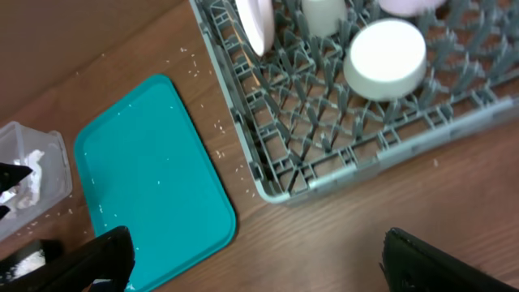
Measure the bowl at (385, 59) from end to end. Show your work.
Real span ≈ 11.9 cm
Edge pixels: (384, 19), (384, 100)
Span in pixels = 100 - 19 = 81 px
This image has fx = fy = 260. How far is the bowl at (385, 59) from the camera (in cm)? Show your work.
Depth = focal length · real span / span in pixels = 260 · 11.9 / 81 = 38.2 cm
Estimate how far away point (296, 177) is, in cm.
45.4
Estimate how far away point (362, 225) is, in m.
0.410
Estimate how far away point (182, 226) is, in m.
0.506
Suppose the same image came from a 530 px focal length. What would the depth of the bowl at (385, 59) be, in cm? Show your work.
Depth = focal length · real span / span in pixels = 530 · 11.9 / 81 = 77.9 cm
